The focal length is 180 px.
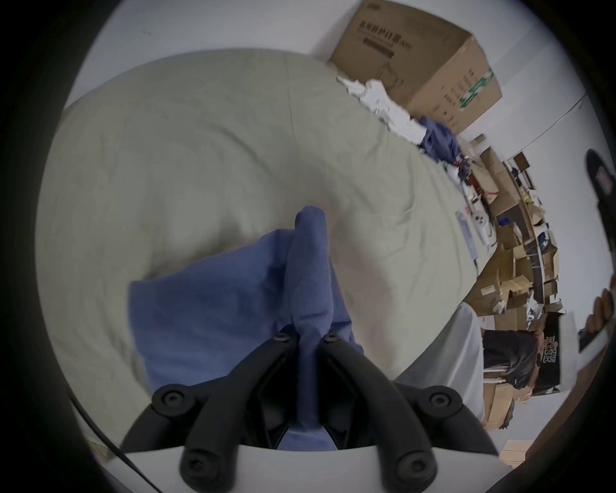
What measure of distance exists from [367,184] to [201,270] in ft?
0.955

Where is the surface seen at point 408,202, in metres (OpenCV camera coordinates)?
(0.207, -0.093, 0.334)

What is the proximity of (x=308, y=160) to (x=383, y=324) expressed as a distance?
0.276 m

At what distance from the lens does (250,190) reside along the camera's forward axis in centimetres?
22.4

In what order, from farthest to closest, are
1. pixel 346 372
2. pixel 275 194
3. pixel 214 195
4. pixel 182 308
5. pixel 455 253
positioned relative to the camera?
pixel 455 253 → pixel 275 194 → pixel 214 195 → pixel 182 308 → pixel 346 372

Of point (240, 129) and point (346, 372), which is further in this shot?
point (240, 129)

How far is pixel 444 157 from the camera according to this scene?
527 mm

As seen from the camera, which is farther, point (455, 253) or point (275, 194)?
point (455, 253)

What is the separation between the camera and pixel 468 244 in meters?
0.401

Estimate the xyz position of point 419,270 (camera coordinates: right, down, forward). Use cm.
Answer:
(19.7, 4.2, 28.4)

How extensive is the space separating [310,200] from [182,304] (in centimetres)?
20.1

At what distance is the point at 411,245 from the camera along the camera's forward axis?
29.5 centimetres

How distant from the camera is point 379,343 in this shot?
0.220m

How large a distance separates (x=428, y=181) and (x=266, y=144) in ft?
1.404

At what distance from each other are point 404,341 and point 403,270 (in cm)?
11.5

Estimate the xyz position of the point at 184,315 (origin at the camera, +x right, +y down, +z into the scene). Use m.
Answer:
(-0.115, 0.064, 0.136)

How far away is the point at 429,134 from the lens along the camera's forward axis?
0.457 meters

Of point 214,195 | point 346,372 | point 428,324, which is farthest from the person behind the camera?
point 428,324

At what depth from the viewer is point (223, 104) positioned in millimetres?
265

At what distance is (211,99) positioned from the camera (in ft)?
0.856

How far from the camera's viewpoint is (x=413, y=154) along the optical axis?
432mm

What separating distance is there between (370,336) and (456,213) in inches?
18.48

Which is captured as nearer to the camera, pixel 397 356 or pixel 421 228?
pixel 397 356
